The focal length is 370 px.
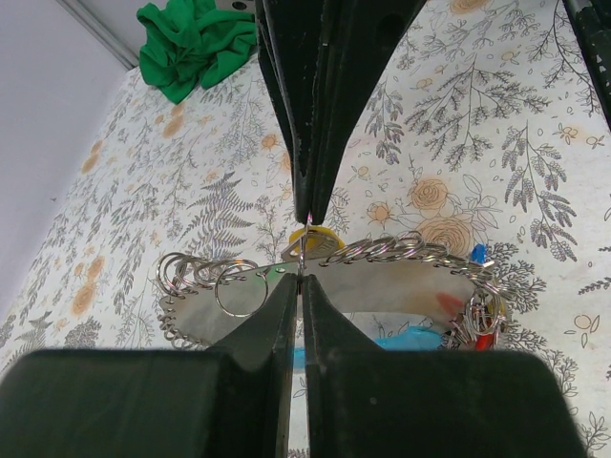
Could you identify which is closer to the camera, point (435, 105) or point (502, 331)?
point (502, 331)

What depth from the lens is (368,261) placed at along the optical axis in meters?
0.157

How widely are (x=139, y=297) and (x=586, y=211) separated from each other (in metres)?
0.388

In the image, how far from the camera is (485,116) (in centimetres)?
28.1

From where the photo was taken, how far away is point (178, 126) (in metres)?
0.527

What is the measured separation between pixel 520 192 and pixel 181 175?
36.9 centimetres

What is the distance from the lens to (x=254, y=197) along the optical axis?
14.57 inches

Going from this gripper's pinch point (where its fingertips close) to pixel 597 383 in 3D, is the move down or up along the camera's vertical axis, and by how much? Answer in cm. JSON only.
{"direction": "down", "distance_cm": 5.4}

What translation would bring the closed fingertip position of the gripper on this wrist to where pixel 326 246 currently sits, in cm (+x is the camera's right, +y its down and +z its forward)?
(1.2, -1.3, 1.2)

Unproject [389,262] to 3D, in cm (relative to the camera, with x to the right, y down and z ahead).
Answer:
(3.4, 1.2, 15.7)

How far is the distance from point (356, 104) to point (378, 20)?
0.082ft

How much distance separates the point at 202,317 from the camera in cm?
18.9

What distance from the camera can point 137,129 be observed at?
1.945 feet

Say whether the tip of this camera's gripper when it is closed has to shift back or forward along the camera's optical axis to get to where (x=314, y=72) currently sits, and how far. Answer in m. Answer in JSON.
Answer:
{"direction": "back", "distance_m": 0.038}

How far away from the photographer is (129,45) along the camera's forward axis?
777 mm

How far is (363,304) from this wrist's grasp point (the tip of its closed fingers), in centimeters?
5.0

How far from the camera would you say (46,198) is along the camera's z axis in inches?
24.32

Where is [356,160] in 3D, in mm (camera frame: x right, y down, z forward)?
(43, -64, 326)

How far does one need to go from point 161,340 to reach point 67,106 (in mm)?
561

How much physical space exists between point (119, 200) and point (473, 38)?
46.3cm

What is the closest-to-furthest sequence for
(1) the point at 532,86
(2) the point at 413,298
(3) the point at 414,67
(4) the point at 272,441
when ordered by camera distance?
1. (4) the point at 272,441
2. (2) the point at 413,298
3. (1) the point at 532,86
4. (3) the point at 414,67

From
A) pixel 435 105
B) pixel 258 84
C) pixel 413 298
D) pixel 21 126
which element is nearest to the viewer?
pixel 413 298

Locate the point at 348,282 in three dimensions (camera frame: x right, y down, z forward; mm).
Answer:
(18, 22, 167)

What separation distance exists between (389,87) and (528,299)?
0.230m

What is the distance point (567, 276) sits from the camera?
0.205 m

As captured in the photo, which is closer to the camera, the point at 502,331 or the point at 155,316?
the point at 502,331
